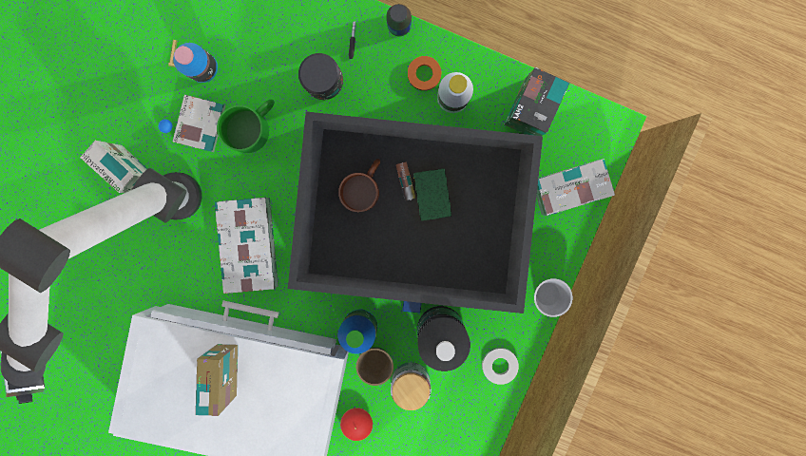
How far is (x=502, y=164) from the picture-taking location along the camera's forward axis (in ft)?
6.657

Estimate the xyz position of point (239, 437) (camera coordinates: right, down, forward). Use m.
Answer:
(-0.285, 0.364, 1.879)

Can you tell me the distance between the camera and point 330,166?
6.666 feet

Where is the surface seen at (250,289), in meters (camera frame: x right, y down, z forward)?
(-0.279, 0.112, 1.976)

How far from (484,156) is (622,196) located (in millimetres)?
359

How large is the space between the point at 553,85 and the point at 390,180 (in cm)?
36.9

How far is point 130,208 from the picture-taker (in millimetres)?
1676

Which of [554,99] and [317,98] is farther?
[317,98]

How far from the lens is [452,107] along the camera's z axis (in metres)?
1.919

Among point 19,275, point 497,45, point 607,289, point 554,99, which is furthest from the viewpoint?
point 497,45

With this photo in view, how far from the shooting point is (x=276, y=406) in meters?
1.877

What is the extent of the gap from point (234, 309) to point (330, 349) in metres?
0.250

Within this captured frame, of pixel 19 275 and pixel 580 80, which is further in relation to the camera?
pixel 580 80

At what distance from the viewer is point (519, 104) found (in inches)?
72.95

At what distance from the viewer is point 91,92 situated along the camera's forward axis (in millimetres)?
2036

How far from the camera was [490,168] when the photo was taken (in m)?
2.029

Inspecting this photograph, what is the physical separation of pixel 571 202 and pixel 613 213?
0.313 meters
